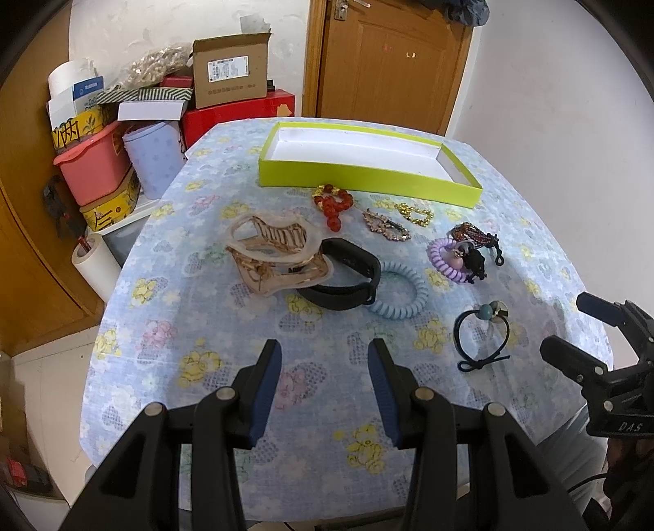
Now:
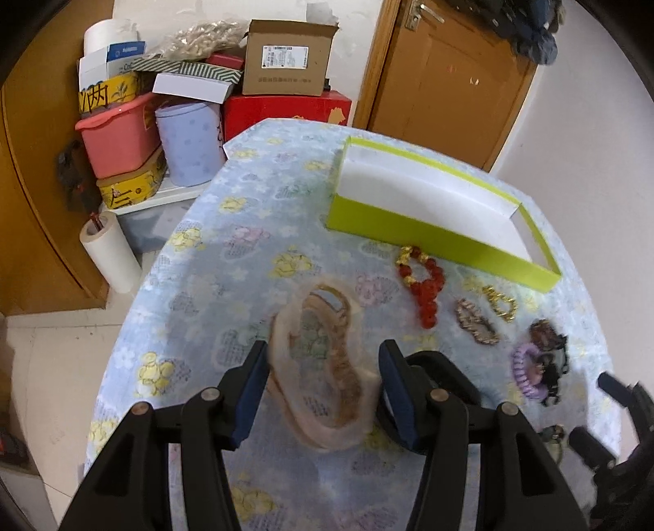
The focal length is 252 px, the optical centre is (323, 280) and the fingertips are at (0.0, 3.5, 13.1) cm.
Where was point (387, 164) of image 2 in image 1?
[314, 137]
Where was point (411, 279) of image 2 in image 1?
[323, 204]
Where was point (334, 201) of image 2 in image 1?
[260, 165]
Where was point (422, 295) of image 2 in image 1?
[332, 212]
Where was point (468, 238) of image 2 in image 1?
[373, 168]
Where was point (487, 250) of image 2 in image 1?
[393, 175]
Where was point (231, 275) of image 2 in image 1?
[193, 224]
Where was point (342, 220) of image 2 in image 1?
[269, 177]
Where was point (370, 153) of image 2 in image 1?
[298, 132]
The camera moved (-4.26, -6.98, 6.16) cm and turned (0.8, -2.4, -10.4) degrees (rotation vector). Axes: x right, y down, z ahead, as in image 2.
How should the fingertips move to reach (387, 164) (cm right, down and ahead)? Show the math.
Match in image 1: (314, 137)
Lens distortion: too large to triangulate
Depth by eye ≈ 29.2 cm
Right of the camera ≈ 8.2 cm
Down from the camera ≈ -14.9 cm
From the fingertips = (right, down, depth) − fingertips = (8.2, -14.9, 29.2) − (0.0, 3.5, 13.1) = (8.2, -18.4, 16.1) cm
Is that point where the fingertips would close? no
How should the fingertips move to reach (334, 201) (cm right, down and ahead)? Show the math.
Match in image 1: (260, 165)
Lens distortion: too large to triangulate
Depth by eye ≈ 18.8 cm
Right of the camera ≈ 0.8 cm
Down from the camera ≈ -6.1 cm
From the fingertips = (right, down, depth) − fingertips = (0.8, -6.1, 18.8) − (0.0, 3.5, 13.1) = (0.8, -9.6, 5.7) cm
Is that point where the fingertips would close? no
